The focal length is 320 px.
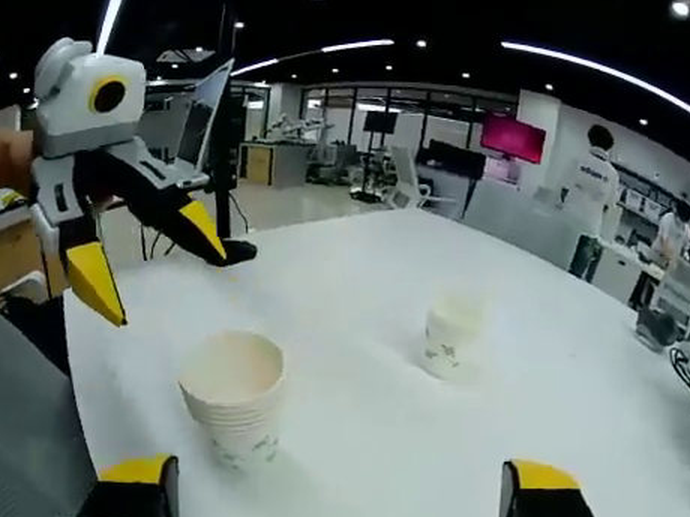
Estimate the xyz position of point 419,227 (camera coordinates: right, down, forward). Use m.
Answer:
(0.243, -0.108, 1.020)

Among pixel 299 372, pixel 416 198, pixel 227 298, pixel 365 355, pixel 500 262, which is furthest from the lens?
pixel 416 198

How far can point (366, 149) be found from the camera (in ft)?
18.381

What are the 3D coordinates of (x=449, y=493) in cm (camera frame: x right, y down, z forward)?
(9.6, 20.4, 21.0)

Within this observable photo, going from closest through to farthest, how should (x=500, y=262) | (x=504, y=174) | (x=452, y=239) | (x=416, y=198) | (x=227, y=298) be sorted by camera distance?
1. (x=227, y=298)
2. (x=500, y=262)
3. (x=452, y=239)
4. (x=416, y=198)
5. (x=504, y=174)

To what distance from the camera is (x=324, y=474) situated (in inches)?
8.73

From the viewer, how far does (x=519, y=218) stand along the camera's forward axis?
1.026 m

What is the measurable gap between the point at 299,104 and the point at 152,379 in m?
6.613

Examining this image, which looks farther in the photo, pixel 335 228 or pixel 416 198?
pixel 416 198

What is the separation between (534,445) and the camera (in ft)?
0.855

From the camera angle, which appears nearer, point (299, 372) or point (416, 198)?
point (299, 372)

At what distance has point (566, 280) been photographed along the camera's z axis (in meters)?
0.807

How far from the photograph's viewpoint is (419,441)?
0.873 ft

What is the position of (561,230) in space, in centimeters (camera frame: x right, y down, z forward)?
(75.9, -13.2, 92.1)

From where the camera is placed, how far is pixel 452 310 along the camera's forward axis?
354 millimetres

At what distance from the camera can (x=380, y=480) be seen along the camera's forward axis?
22.1 cm

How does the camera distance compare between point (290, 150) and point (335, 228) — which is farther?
point (290, 150)

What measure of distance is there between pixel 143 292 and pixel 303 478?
403 millimetres

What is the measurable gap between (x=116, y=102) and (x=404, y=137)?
6034 millimetres

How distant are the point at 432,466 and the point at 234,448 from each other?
0.183 metres

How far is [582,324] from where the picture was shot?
0.559 metres

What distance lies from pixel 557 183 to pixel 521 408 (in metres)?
5.005

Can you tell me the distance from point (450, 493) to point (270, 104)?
22.112 feet
